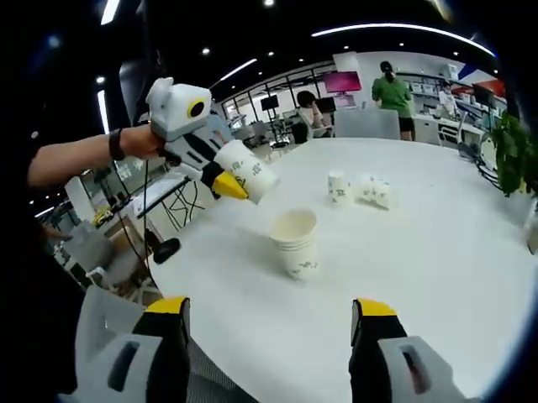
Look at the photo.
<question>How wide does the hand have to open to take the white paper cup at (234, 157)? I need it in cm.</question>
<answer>approx. 4.0 cm</answer>
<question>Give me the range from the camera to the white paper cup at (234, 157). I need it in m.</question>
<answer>approx. 0.222 m</answer>
